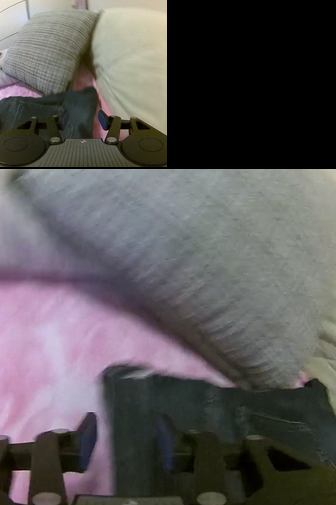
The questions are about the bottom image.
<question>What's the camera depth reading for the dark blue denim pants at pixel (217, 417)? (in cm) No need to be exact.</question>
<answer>23cm.</answer>
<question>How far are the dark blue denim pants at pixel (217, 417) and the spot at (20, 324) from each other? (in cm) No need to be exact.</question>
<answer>20cm.</answer>
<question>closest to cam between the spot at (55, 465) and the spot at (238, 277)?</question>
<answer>The spot at (55, 465).</answer>
